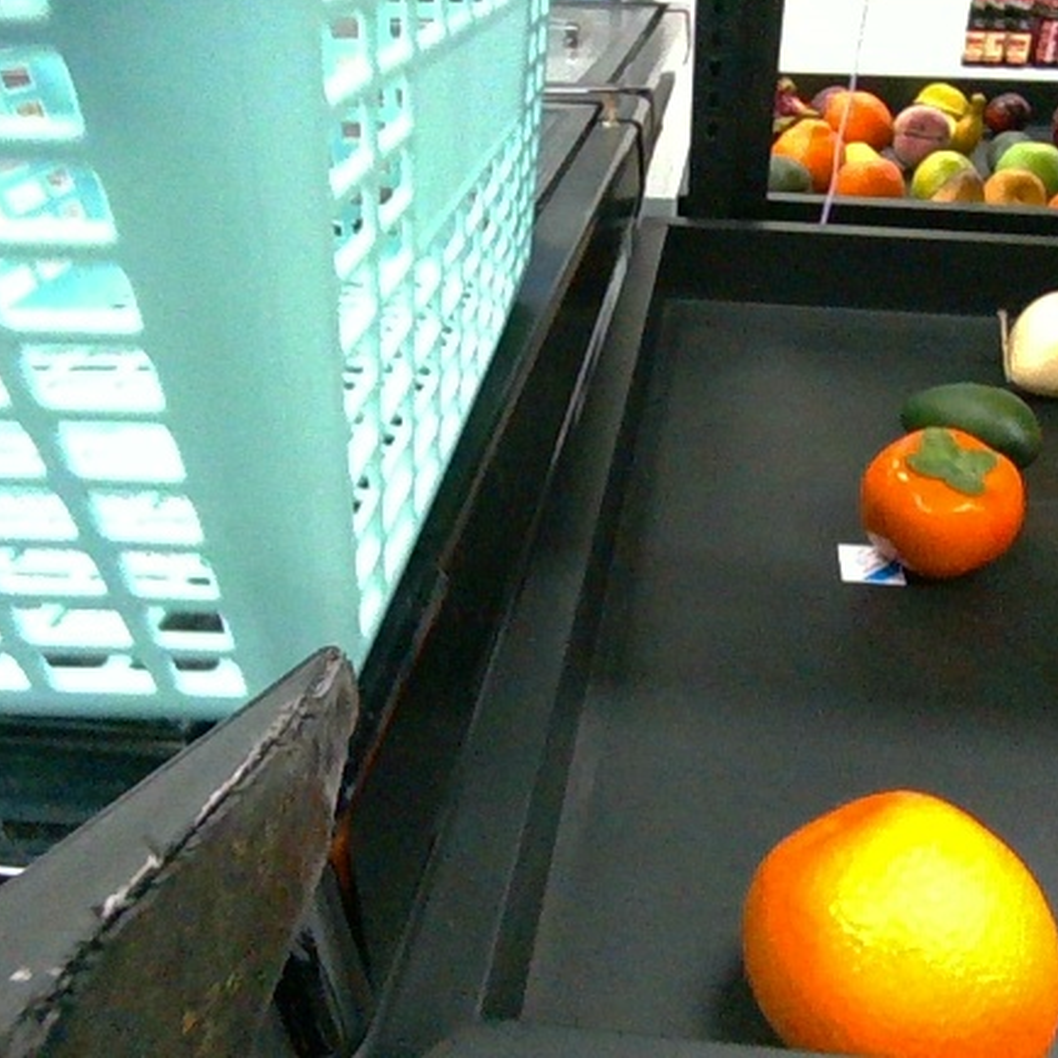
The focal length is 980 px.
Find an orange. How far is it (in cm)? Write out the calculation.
Location: (905, 925)
Edges: (742, 923), (1056, 923)
Size in the image = 1056 - 742 = 314 px
Real size ~ 9.9 cm
Depth = focal length * real size / size in the image = 980 * 9.9 / 314 = 30.9 cm
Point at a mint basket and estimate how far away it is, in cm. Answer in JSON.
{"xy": [166, 281], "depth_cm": 15.6}
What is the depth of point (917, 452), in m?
0.56
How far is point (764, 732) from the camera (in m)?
0.48
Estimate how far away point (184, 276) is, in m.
0.16
